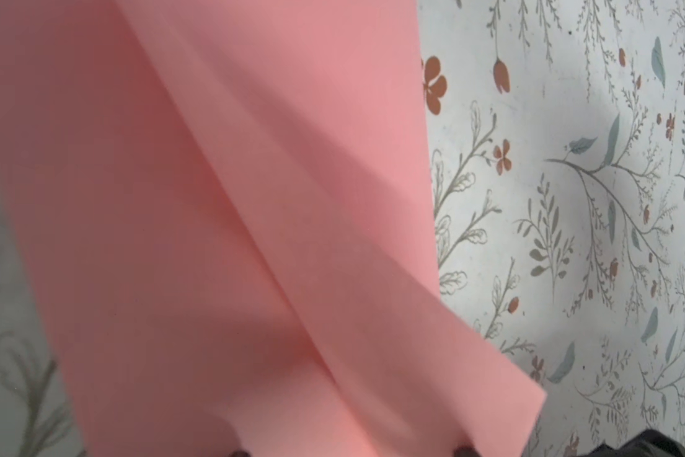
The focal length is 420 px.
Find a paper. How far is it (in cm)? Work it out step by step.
Pixel: (257, 276)
Edge pixels: (34, 295), (427, 164)
Apparent size = sqrt((427 - 34)^2 + (295 - 164)^2) = 414 px
Real size ≈ 9.7 cm
Depth = focal length * real size / apparent size = 420 * 9.7 / 414 = 9.8 cm
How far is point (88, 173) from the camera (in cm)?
7.2
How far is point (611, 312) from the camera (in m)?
0.24
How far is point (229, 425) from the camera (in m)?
0.09
